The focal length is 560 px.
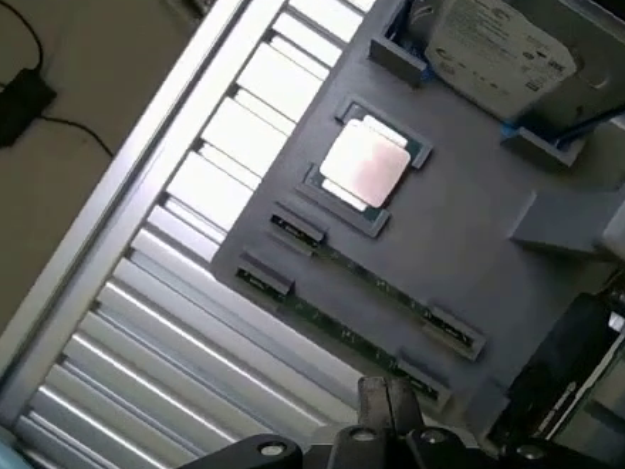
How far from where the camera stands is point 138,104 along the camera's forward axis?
119.2cm

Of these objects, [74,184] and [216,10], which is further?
[74,184]

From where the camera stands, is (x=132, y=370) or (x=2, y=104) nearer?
(x=132, y=370)

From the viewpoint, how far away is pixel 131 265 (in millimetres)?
354

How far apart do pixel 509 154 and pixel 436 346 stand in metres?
0.123

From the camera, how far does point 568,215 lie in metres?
0.260

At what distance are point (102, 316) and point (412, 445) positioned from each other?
29.4cm

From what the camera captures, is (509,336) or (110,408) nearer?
(509,336)

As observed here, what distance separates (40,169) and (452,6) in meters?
1.168

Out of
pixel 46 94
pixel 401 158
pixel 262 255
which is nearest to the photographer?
pixel 401 158

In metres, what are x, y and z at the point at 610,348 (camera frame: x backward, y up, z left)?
(-0.256, -0.054, -0.141)

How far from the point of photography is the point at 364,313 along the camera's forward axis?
13.29 inches

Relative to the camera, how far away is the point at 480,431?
0.303 metres

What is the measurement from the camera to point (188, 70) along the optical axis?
34.5 centimetres

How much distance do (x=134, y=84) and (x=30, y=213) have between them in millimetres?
356

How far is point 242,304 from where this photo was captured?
1.143 feet

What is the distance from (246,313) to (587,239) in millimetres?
205

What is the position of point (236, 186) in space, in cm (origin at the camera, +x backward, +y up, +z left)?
(-34.7, 2.9, 4.6)

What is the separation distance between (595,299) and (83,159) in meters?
1.135

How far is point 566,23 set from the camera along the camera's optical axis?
0.195 m

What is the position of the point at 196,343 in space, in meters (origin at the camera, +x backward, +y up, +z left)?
(-0.353, -0.068, 0.072)

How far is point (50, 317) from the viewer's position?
0.358m

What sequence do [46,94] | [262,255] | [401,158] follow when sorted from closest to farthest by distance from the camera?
[401,158] < [262,255] < [46,94]
